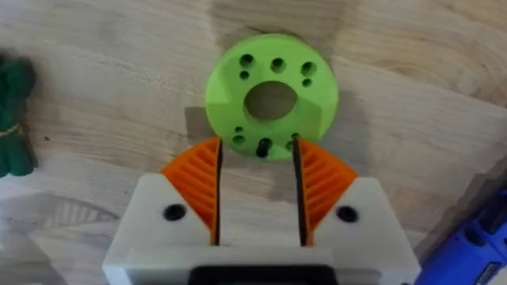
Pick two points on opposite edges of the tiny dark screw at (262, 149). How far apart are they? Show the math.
True size ~ 1.4 cm
Opposite edges: (259, 157), (267, 139)
Size in the image = sqrt((267 - 259)**2 + (157 - 139)**2) = 20 px
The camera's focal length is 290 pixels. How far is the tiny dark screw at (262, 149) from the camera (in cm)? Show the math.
Distance from the camera = focal length * true size / size in the image = 290 * 1.4 / 20 = 20.3 cm
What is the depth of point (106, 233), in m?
0.283
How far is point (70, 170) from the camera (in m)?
0.242
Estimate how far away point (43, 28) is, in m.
0.184
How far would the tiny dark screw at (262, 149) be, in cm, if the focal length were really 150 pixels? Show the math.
Distance from the camera = focal length * true size / size in the image = 150 * 1.4 / 20 = 10.5 cm
